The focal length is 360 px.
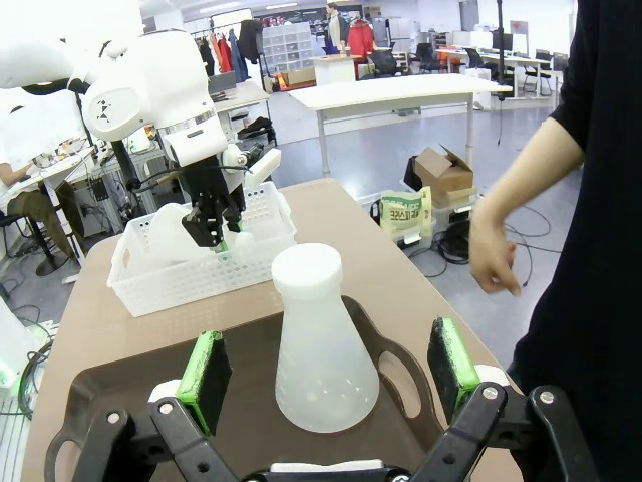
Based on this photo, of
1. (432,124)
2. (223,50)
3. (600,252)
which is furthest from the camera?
(432,124)

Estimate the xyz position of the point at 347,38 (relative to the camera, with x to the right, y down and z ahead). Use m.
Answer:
(0.415, -3.442, 5.197)

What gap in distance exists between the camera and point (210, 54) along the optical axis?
319.7cm

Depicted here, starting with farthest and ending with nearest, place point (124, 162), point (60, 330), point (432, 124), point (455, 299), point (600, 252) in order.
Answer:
point (432, 124)
point (455, 299)
point (60, 330)
point (124, 162)
point (600, 252)

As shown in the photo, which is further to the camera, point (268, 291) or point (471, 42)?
point (471, 42)

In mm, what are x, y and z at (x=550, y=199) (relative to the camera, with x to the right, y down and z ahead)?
(1684, -379, 2294)

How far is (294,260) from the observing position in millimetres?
257

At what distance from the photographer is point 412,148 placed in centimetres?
331.3

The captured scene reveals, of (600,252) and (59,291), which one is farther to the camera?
(59,291)

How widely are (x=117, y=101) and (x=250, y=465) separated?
1.400 feet

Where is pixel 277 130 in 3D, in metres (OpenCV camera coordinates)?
(-0.549, -1.482, 4.272)

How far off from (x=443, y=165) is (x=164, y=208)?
175.6 centimetres

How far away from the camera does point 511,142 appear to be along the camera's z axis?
330.4cm

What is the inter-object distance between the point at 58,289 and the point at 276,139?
2764mm

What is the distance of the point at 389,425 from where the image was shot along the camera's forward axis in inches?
12.49

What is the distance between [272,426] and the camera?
1.087 feet

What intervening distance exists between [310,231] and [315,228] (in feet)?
0.040

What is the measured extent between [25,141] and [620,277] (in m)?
2.759

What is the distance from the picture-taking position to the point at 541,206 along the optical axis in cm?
224.1

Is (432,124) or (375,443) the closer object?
(375,443)

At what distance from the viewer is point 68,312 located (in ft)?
1.729

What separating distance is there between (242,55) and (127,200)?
2.208 metres

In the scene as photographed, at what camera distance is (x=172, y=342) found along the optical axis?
0.447m
